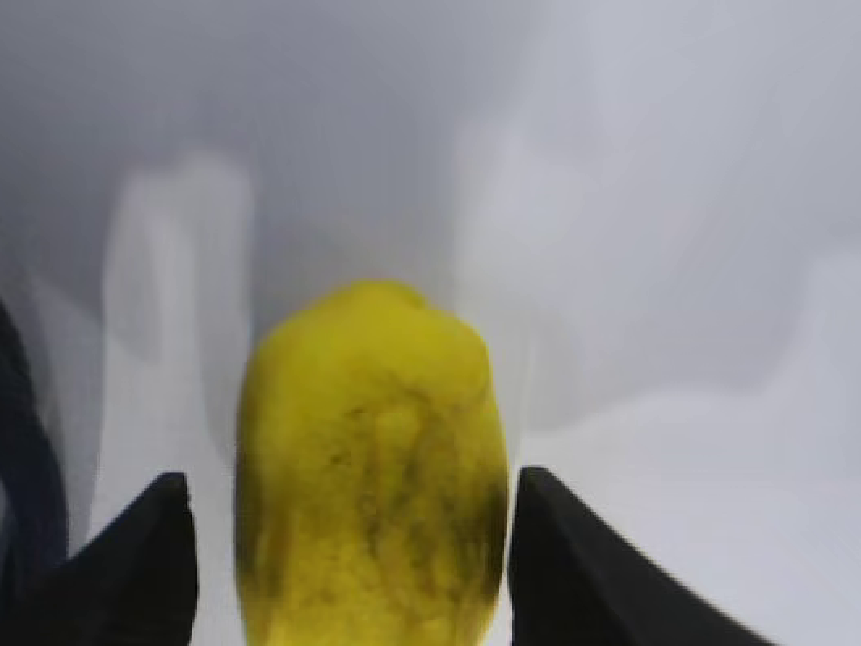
Give the horizontal offset in the image from the fingertips to the lemon @ 372,501. I need it in millimeters. Roughly is fine. Answer: 3 mm to the right, roughly.
